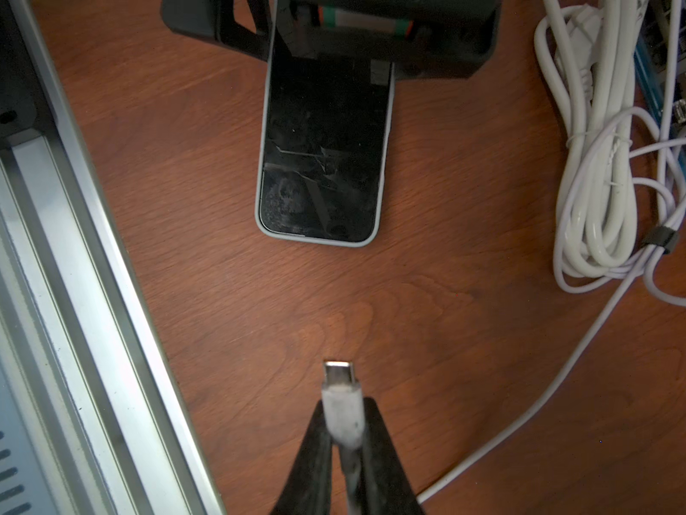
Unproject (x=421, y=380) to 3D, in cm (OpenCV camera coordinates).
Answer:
(5.4, 7.8, 19.7)

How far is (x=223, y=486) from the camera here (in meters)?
0.19

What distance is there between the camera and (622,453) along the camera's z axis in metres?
0.20

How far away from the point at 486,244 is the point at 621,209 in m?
0.08

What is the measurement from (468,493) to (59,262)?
0.30 meters

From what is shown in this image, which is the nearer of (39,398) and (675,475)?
(39,398)

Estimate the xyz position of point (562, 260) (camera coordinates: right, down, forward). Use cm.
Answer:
(14.2, 0.2, 18.2)

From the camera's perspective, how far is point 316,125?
172mm

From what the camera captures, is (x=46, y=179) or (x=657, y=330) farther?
(x=657, y=330)

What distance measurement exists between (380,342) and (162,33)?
242mm

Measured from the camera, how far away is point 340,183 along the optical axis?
0.17 m

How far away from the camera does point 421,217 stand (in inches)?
7.84

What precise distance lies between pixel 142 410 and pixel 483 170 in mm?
273

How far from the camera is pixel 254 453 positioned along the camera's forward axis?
191 millimetres

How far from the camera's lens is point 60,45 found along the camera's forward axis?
19.1 centimetres

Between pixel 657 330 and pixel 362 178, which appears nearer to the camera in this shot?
pixel 362 178

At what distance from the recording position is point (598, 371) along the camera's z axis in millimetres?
205

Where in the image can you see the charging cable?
(530,413)
